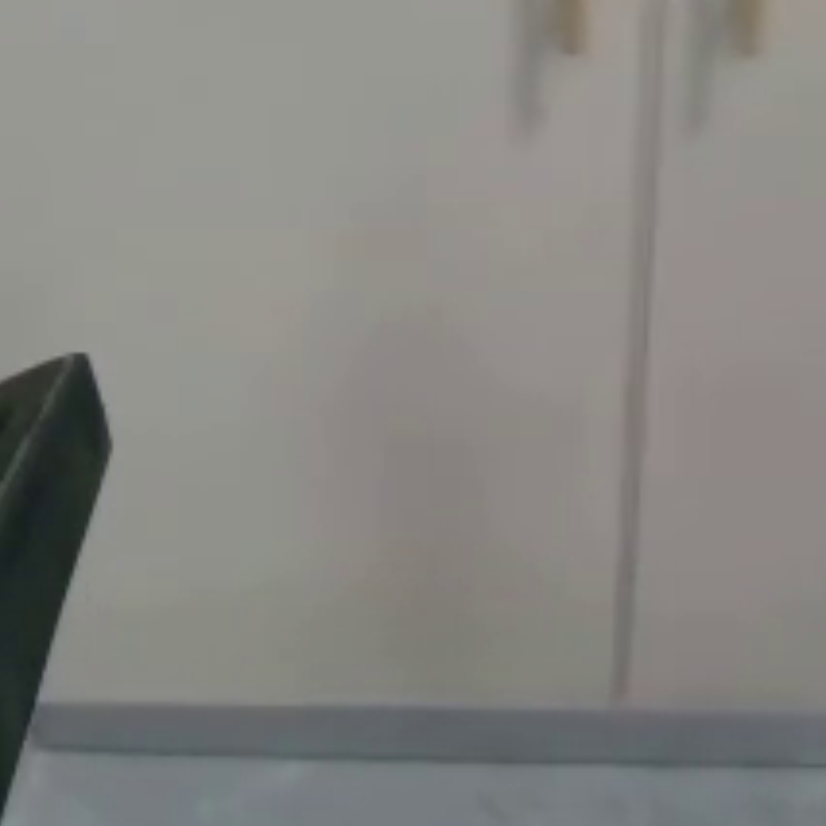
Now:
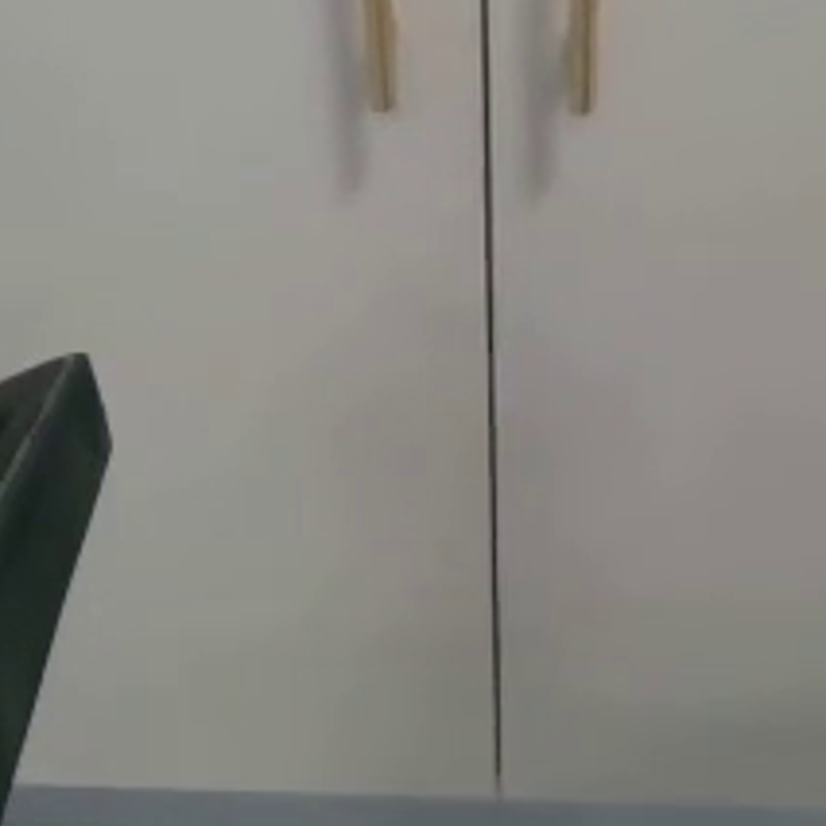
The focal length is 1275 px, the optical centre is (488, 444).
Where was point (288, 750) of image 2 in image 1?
[424, 671]
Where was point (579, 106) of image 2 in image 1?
[746, 49]
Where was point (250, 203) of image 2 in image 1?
[434, 143]
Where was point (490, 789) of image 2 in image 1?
[614, 700]
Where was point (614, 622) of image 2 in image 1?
[738, 540]
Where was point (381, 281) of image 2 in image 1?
[548, 215]
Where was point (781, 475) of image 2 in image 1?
out of view
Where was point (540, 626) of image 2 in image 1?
[670, 545]
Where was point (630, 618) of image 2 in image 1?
[753, 536]
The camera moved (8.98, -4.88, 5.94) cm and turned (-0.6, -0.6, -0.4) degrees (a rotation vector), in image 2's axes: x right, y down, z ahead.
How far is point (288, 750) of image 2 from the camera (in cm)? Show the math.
Same point in image 1: (424, 671)
Lens distortion: small
With the camera's turn undone = (424, 671) rotated by (0.6, 0.6, 0.4) degrees = (436, 657)
Disparity in x = 436 - 288 = 148 px
Pixels from centre = 436 - 488 = -52 px
Depth = (focal length · move right - pixels from centre · move ahead) / disparity = (1275 · 8.98 - (-52) · 5.94) / 148 = (11449.5 - (-308.88)) / 148 = 11758.38 / 148 = 79.4 cm
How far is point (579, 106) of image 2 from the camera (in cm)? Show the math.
Same point in image 1: (746, 49)
Lens distortion: small
With the camera's turn undone = (746, 49) rotated by (0.6, 0.6, 0.4) degrees = (764, 35)
Disparity in x = 764 - 579 = 185 px
Pixels from centre = 764 - 488 = 276 px
Depth = (focal length · move right - pixels from centre · move ahead) / disparity = (1275 · 8.98 - 276 · 5.94) / 185 = (11449.5 - 1639.44) / 185 = 9810.06 / 185 = 53.0 cm
